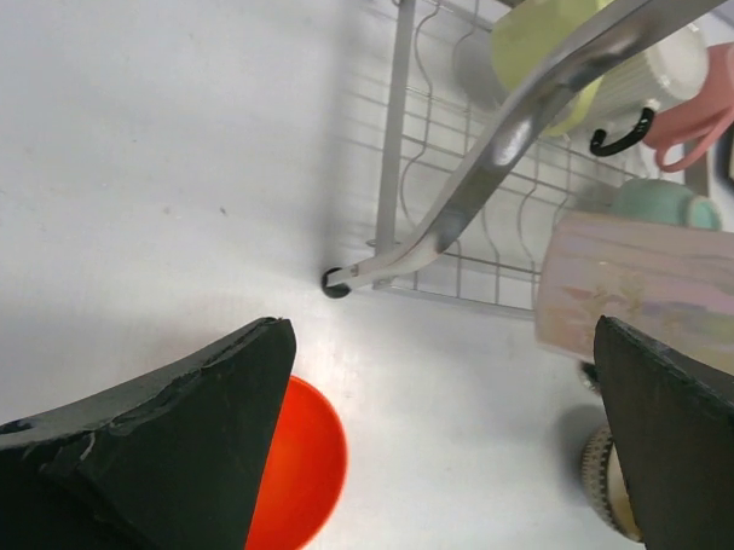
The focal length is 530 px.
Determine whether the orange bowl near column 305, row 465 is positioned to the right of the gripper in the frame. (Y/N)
N
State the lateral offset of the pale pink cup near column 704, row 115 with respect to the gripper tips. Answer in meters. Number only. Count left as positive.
-0.240
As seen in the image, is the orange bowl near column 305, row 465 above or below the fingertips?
below
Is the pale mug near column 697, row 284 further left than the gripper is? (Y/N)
N
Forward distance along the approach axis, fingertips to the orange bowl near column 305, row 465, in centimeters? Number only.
3.7
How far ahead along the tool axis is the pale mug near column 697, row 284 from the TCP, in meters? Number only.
0.071
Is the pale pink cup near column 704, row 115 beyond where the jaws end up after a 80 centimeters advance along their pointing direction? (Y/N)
N
